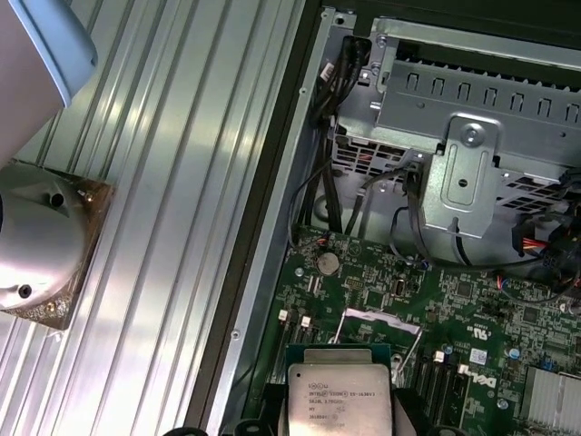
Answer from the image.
Q: Could you tell me how far apart the point at column 85, row 112 and the point at column 191, row 185 really are? Round it.
A: 0.12 meters
Q: Is distance camera to the point at column 139, row 239 smaller than 0.5 meters?
A: yes
Q: What depth would a depth sensor at the camera report for the point at column 215, row 112? Round it.
A: 0.31 meters
Q: Q: distance between the point at column 215, row 112 and the point at column 172, row 39? Round it.
A: 0.08 meters
Q: The point at column 191, row 185 is it farther from camera than the point at column 341, row 391?
A: yes
Q: the depth at the point at column 85, row 112? Round it.
A: 0.32 meters
Q: I'd like the distance from the camera to the point at column 172, row 39. Round it.
A: 0.32 meters
Q: What is the distance between the point at column 139, row 239 and the point at column 341, row 391, measured point to point? Round it.
A: 0.22 meters
